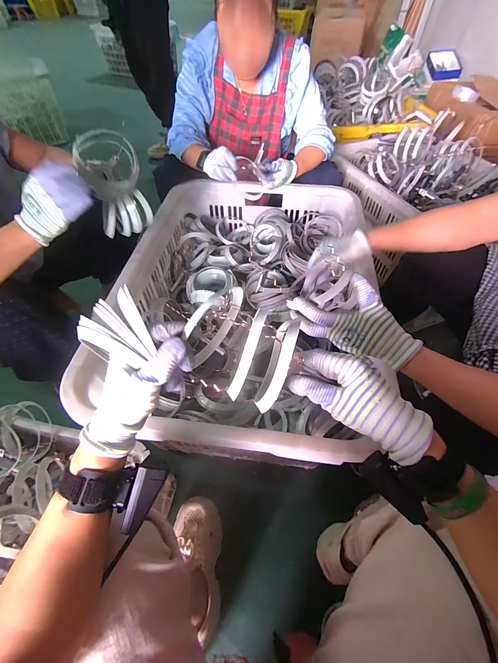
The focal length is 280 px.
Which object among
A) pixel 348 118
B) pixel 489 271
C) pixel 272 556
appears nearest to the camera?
pixel 489 271

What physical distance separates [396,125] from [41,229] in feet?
5.064

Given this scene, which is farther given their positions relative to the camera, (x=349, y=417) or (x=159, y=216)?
(x=159, y=216)

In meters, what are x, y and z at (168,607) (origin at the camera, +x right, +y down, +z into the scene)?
(-0.095, 0.324, 0.332)

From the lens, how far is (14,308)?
0.550m

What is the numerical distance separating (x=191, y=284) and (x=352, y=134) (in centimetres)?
113.5

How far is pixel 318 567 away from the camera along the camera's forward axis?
0.660 m

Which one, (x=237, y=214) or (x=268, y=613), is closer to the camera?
(x=268, y=613)

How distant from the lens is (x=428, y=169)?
918 millimetres

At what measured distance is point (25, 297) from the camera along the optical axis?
55.9 cm

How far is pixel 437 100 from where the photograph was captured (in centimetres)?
163.7

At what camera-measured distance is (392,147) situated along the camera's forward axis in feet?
3.579

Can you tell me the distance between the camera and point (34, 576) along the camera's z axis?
0.240 meters

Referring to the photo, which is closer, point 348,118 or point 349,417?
point 349,417

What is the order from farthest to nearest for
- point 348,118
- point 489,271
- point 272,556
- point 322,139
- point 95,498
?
point 348,118, point 322,139, point 272,556, point 489,271, point 95,498

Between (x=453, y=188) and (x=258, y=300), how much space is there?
30.82 inches

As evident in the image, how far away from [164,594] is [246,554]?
0.456 metres

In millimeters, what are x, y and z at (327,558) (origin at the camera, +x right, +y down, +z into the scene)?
(173, 501, 625)

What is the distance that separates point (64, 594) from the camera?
0.253m

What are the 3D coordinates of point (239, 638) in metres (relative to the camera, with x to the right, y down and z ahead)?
(-0.020, 0.658, 0.608)

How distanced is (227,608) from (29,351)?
0.726 meters

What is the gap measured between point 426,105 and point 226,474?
7.483 ft

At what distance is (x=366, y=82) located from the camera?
146.4 centimetres
